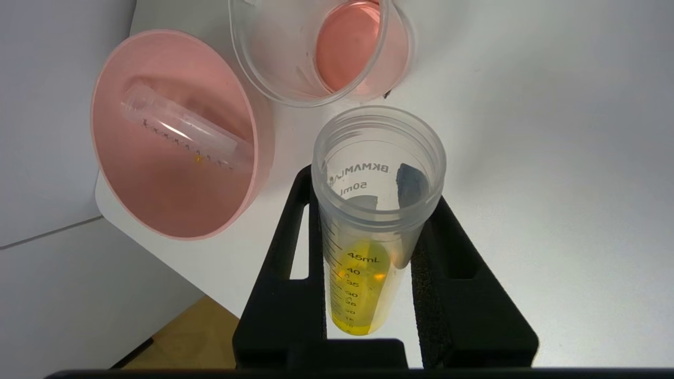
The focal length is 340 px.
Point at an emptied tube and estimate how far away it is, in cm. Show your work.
Pixel: (185, 134)
Edge pixels: (181, 144), (197, 115)
Size in pixels = √((197 − 181)² + (144 − 115)²) = 33 px
True size ≈ 2.8 cm
Distance from the camera = focal length × true size / size in pixels = 340 × 2.8 / 33 = 28.8 cm
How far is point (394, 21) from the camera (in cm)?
24.5
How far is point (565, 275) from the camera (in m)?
0.247
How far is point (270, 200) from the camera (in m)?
0.320
